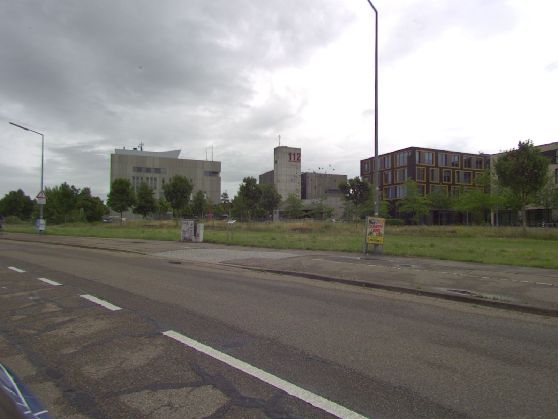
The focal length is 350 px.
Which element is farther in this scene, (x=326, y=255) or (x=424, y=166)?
(x=424, y=166)

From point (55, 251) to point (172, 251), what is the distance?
260 inches

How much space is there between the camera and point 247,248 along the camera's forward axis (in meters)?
15.7

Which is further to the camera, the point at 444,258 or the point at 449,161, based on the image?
the point at 449,161

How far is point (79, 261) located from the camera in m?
12.7

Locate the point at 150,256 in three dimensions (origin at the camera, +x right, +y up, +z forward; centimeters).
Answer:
(-486, -173, 1338)

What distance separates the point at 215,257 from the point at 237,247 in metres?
3.48

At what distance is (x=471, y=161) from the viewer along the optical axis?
77175 mm

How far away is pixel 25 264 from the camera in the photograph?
11.9 m

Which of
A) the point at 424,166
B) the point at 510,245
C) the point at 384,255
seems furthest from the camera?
the point at 424,166

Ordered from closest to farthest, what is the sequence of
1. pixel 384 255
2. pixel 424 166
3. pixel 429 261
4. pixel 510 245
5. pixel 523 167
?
pixel 429 261 → pixel 384 255 → pixel 510 245 → pixel 523 167 → pixel 424 166

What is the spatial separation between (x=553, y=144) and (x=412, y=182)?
31301mm

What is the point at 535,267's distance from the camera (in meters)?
8.23

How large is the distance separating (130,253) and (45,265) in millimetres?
3339

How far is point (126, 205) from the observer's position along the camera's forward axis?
49451mm

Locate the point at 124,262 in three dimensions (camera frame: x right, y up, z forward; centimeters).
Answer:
(-522, -174, 1197)

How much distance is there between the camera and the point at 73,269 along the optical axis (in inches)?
405

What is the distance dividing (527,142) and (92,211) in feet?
226

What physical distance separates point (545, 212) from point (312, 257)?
1985 inches

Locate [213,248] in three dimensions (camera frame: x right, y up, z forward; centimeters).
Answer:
(-300, -172, 1601)

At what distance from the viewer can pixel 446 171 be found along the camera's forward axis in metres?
73.8

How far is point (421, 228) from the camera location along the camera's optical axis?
26147 mm
